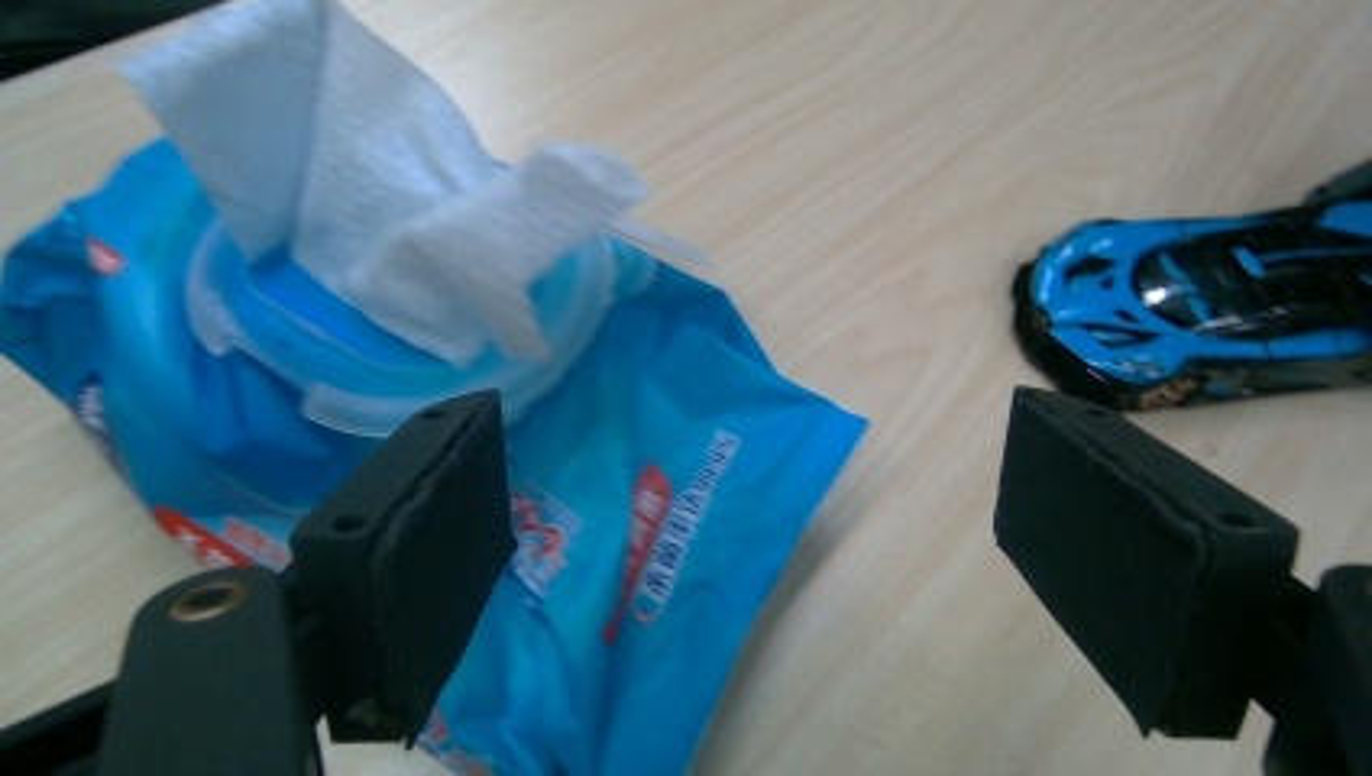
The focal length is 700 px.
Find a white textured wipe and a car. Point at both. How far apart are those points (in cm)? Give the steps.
White textured wipe: pixel (344, 169), depth ~ 15.0 cm
Car: pixel (1179, 312), depth ~ 22.5 cm
Offset across the image ~ 23.4 cm
Depth offset = 22.5 - 15.0 = 7.5 cm
Distance = sqrt(offset across the image**2 + depth offset**2) = sqrt(23.4**2 + 7.5**2) = 24.6 cm
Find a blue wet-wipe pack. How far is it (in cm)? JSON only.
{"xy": [677, 454], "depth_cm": 18.0}
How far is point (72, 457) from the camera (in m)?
0.211
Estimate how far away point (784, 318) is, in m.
0.248
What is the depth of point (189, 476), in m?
0.163
